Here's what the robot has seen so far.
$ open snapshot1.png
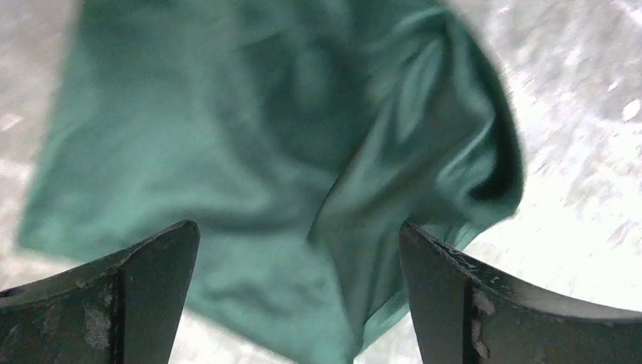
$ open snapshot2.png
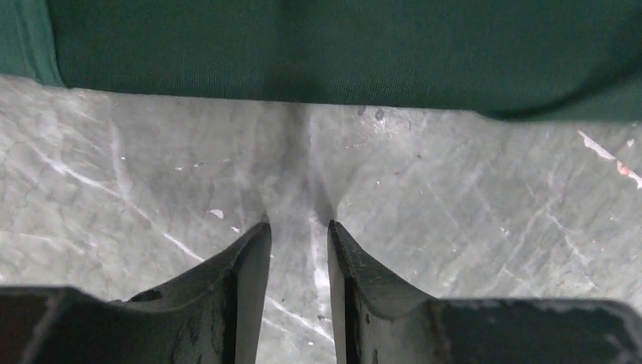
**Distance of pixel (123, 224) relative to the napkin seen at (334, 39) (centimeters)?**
10.7 cm

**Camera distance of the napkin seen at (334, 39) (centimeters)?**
11.4 cm

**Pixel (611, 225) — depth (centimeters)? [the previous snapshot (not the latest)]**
19.6 cm

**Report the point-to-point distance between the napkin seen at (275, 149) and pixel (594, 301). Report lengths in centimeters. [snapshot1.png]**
21.0 cm

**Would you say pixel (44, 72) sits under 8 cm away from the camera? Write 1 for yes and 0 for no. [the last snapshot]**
0

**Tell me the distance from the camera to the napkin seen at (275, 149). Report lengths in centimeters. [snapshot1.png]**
19.8 cm

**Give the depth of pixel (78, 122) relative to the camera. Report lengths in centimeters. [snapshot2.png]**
11.9 cm

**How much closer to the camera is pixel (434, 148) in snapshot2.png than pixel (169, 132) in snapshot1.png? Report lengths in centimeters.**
6.1 cm

